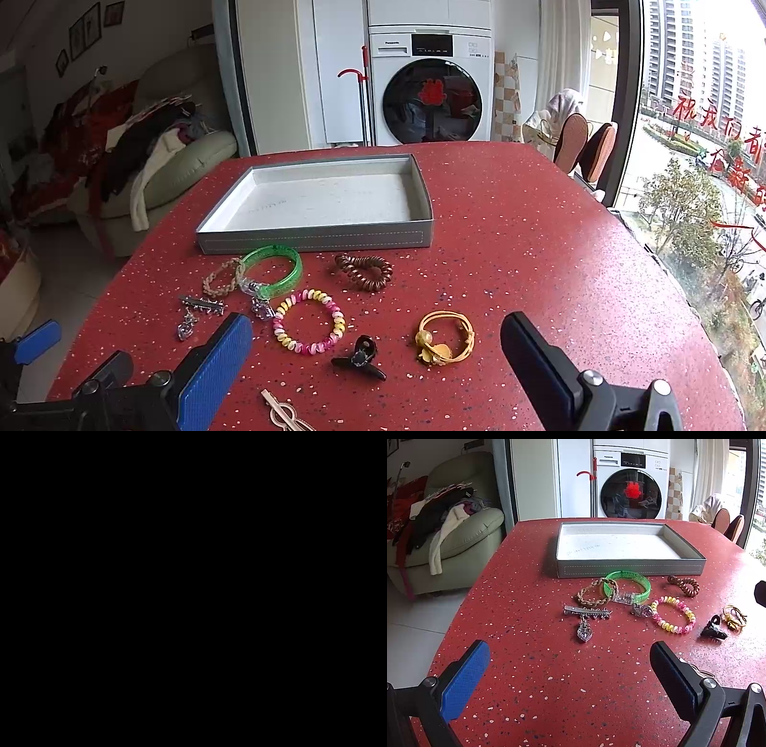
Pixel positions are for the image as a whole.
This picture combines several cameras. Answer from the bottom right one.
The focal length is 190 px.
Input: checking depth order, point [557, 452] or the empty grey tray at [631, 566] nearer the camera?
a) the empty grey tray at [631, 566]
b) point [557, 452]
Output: a
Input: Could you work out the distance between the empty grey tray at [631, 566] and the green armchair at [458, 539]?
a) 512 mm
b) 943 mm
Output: b
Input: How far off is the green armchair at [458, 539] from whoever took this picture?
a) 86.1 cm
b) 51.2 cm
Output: a
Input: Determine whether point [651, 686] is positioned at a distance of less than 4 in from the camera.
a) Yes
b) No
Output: b
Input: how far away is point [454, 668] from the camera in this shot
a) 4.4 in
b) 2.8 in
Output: b
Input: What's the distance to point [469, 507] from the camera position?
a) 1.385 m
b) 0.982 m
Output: b
